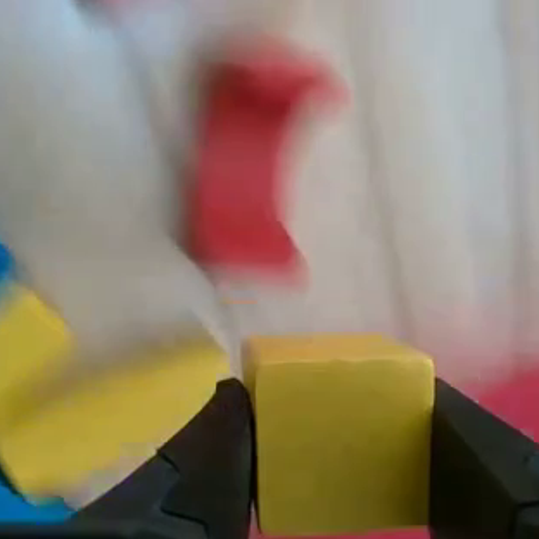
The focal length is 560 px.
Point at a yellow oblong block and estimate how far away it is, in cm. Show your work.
Location: (121, 413)
Endpoints: (4, 467), (229, 368)
Size in pixels = sqrt((229 - 4)^2 + (467 - 368)^2) = 246 px
True size ≈ 7.5 cm
Depth = focal length * true size / size in pixels = 560 * 7.5 / 246 = 17.1 cm
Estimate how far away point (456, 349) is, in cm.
25.2
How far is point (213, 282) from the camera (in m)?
0.19
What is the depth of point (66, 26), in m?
0.15
